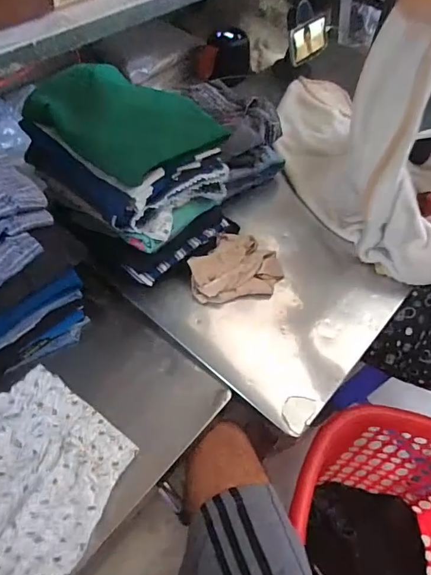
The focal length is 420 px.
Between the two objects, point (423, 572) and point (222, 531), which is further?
point (423, 572)

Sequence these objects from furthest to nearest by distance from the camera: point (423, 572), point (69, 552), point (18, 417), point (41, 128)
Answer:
point (423, 572), point (41, 128), point (18, 417), point (69, 552)

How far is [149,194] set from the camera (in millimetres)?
559

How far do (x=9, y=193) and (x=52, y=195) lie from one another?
0.14 m

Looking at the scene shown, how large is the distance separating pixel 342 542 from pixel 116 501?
0.66m

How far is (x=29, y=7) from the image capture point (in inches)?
25.06

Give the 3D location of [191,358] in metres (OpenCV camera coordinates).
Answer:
(-0.035, 0.103, 0.615)

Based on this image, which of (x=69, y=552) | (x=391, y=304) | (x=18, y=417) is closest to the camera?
(x=69, y=552)

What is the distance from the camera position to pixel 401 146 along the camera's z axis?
0.61 meters

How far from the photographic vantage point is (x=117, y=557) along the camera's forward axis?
92.3 cm

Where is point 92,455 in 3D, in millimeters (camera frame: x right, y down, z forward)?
(-150, 205, 516)

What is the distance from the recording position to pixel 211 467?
0.54m

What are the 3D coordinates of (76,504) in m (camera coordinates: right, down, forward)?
(-0.156, 0.244, 0.476)

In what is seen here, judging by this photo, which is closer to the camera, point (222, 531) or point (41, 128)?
point (222, 531)

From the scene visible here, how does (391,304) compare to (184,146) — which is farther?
(391,304)

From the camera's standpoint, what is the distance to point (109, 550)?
3.028 feet

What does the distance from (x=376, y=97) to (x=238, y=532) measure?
0.62 metres

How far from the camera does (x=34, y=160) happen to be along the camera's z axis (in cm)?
66.2

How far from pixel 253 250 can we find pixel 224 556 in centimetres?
43.8

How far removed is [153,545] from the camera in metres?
0.94

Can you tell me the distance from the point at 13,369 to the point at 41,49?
1.551ft

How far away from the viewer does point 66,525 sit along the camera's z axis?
470 millimetres

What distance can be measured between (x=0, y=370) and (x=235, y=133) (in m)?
0.54
